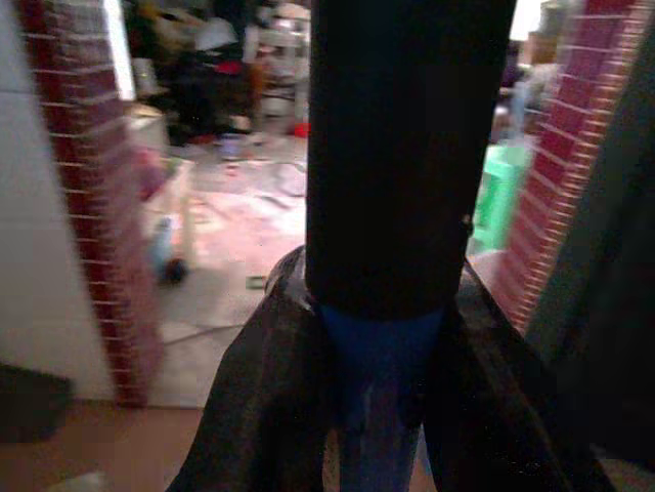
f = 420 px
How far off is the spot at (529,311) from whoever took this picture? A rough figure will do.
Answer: Approximately 92 cm.
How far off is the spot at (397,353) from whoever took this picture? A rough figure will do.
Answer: Approximately 6 cm.
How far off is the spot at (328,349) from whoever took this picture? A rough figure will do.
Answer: Approximately 7 cm.
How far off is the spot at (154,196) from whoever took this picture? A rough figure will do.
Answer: Approximately 110 cm.
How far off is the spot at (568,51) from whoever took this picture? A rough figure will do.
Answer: Approximately 82 cm.
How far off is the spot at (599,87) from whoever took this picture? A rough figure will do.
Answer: Approximately 73 cm.
